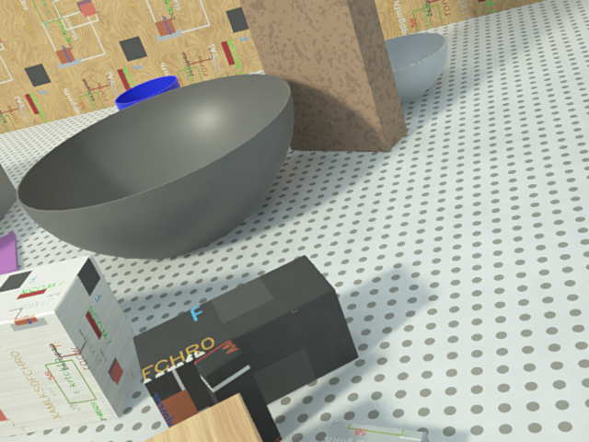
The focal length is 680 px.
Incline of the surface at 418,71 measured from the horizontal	82°
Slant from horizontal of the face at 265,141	83°
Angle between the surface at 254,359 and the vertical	0°
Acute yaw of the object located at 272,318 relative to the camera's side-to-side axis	21°
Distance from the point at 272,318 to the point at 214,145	31.7 centimetres
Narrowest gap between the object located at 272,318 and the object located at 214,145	9.9 centimetres
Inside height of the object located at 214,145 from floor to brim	7.4 centimetres
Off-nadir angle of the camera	63°
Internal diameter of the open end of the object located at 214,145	21.6 centimetres
